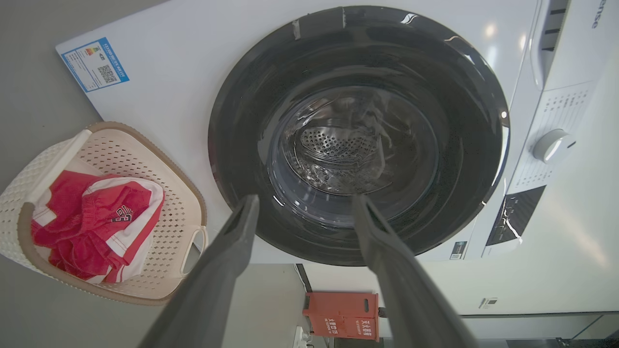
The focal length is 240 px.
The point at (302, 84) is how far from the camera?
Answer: Somewhere near 380 millimetres.
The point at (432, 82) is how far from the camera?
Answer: Somewhere near 342 millimetres.
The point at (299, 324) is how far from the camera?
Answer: Somewhere near 1776 millimetres.
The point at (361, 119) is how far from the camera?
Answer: Somewhere near 435 millimetres.
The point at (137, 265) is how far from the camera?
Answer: Somewhere near 484 millimetres.
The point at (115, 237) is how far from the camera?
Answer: Somewhere near 408 millimetres.
